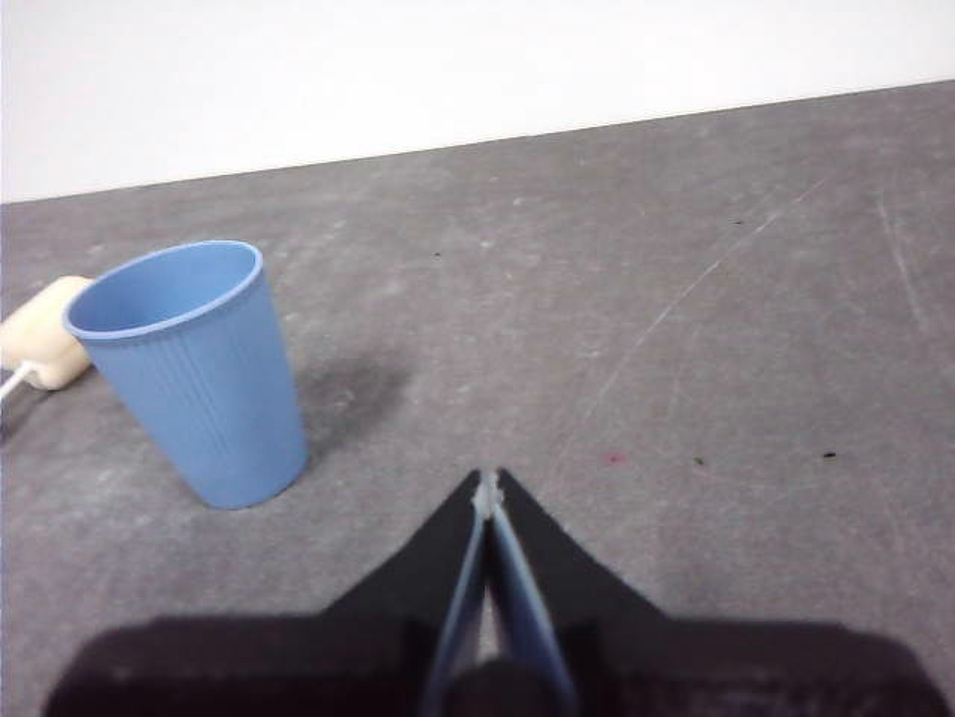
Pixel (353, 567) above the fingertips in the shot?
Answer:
no
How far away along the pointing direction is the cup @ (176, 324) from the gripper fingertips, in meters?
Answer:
0.12
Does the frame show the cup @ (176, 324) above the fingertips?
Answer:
yes
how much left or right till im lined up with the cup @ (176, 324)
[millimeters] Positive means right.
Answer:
-116
